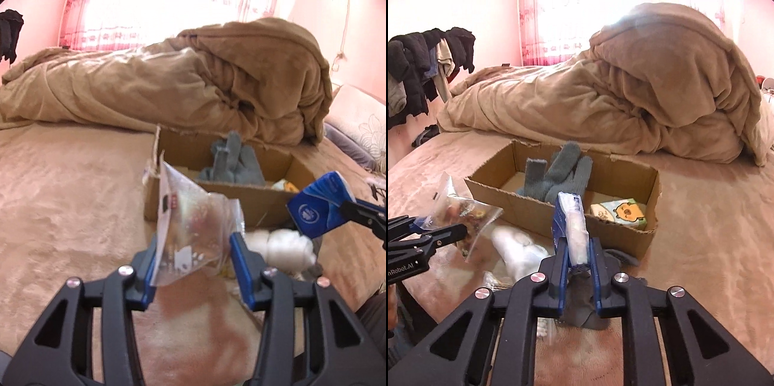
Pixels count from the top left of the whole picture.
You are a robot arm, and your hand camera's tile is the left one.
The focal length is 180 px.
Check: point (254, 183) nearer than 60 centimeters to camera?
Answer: Yes.
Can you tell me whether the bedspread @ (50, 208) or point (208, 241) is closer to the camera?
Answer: Point (208, 241).
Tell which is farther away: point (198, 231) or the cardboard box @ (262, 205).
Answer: The cardboard box @ (262, 205).
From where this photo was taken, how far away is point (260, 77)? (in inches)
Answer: About 13.2 inches.
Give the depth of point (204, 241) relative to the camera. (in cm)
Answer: About 9.8 centimeters.
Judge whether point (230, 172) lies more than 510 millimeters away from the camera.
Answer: No.
